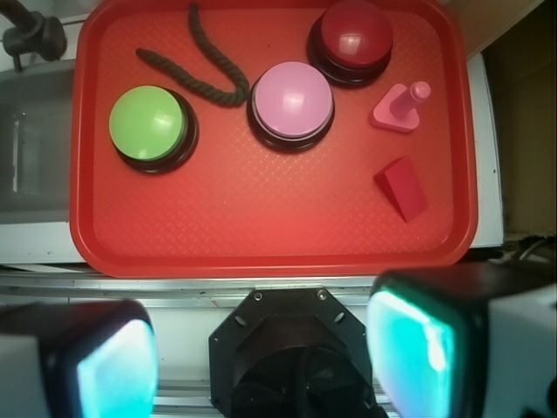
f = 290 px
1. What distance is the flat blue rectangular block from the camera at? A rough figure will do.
not in this picture
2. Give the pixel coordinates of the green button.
(147, 124)
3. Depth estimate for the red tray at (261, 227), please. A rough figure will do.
0.28 meters
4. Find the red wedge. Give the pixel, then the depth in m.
(403, 186), 0.28 meters
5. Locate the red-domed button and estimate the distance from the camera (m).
(351, 36), 0.26 meters
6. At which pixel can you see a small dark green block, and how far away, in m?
small dark green block not found
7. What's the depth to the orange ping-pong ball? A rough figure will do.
not in view
